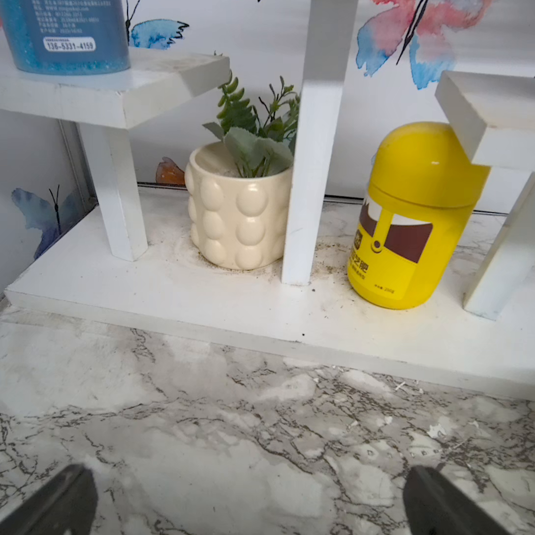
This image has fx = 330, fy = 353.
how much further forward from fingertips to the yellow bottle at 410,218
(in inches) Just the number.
6.0
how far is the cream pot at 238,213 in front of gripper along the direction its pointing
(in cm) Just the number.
19.8
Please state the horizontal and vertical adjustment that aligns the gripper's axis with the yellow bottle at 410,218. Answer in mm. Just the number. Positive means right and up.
[108, 31]
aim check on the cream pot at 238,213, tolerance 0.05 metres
Yes.
